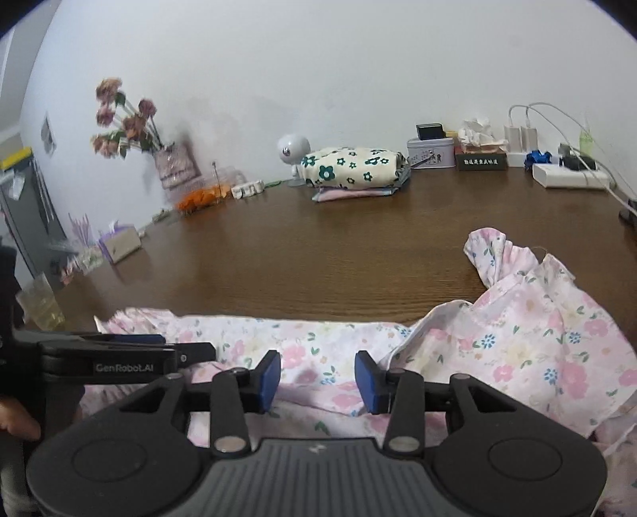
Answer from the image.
1. Give the 3D distance separating the spot at pixel column 512, row 111 and the spot at pixel column 510, row 66. Reply in plain English.
Around 10.7 cm, point to point.
2. Which has the lower depth value, the spot at pixel column 230, row 380 or the spot at pixel column 512, row 111? Reply in plain English.
Should be the spot at pixel column 230, row 380.
3. Checking: how far is the spot at pixel column 530, row 414 from my camera right now? Reply in plain English.
It's about 6.1 cm away.
4. How much distance separates the camera from the spot at pixel column 383, row 224? Reply in plain English.
38.3 cm.
5. Please verify whether the lens is less than 78 cm from the spot at pixel column 510, row 66. Yes or no?
Yes
6. is the spot at pixel column 463, row 392 behind the spot at pixel column 546, row 125 depth-wise
Yes or no?
No
